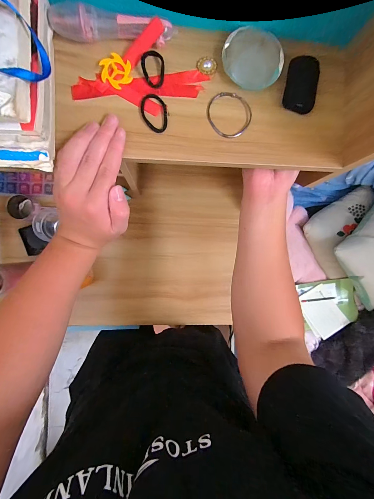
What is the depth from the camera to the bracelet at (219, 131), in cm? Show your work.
Edge pixels: (230, 92), (230, 139)
Actual size across the line of sight ≈ 6.1 cm
Apparent size = 139 - 92 = 47 px
Focal length ≈ 240 px
Distance from the camera = focal length × actual size / apparent size = 240 × 6.1 / 47 = 31.1 cm
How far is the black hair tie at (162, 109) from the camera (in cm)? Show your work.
Edge pixels: (154, 94), (154, 132)
Actual size across the line of sight ≈ 4.9 cm
Apparent size = 132 - 94 = 38 px
Distance from the camera = focal length × actual size / apparent size = 240 × 4.9 / 38 = 30.9 cm
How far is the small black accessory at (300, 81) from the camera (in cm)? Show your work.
Edge pixels: (307, 55), (296, 114)
Actual size across the line of sight ≈ 7.6 cm
Apparent size = √((307 - 296)² + (114 - 55)²) = 60 px
Distance from the camera = focal length × actual size / apparent size = 240 × 7.6 / 60 = 30.4 cm
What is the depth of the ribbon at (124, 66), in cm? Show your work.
Edge pixels: (71, 96), (163, 23)
Actual size across the line of sight ≈ 14.1 cm
Apparent size = √((163 - 71)² + (96 - 23)²) = 117 px
Distance from the camera = focal length × actual size / apparent size = 240 × 14.1 / 117 = 28.9 cm
